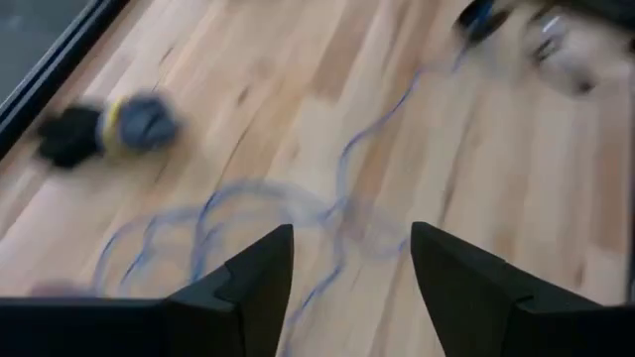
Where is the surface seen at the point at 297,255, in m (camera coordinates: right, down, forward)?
(-0.024, 0.081, 0.350)

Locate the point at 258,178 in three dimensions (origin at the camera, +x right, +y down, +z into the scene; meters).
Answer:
(-0.070, -0.002, 0.372)

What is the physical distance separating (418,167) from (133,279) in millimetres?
342

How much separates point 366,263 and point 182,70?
32.7 cm

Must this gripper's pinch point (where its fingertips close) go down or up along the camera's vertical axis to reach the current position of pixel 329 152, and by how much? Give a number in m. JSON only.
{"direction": "up", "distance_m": 0.054}

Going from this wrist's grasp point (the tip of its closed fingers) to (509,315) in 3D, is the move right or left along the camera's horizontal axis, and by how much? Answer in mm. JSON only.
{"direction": "right", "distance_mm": 24}

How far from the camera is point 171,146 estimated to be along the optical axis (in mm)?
373

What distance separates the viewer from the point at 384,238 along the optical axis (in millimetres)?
367

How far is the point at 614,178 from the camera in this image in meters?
0.425

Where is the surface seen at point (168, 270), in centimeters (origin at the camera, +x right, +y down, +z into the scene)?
(-15.7, 9.2, 33.1)

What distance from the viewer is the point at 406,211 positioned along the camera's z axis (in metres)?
0.380

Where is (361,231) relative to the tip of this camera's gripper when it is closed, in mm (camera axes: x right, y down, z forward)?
(38, 38, 257)

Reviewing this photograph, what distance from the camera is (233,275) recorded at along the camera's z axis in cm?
6.9

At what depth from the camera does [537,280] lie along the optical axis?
65mm

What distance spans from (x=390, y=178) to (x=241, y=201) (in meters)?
0.178

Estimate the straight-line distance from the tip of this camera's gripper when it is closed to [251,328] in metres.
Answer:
0.052

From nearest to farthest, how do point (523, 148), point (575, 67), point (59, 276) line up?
1. point (59, 276)
2. point (523, 148)
3. point (575, 67)

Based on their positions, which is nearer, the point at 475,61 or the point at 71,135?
the point at 71,135

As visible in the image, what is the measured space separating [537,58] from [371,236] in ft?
1.241

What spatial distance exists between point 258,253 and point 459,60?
0.477 m

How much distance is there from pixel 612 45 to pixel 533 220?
34.5cm

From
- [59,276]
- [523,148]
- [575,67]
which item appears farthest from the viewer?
[575,67]

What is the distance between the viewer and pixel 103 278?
321 mm

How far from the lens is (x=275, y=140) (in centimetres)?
39.0

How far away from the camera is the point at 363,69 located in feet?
1.431

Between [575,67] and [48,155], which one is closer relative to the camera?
[48,155]

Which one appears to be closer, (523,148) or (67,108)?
(67,108)
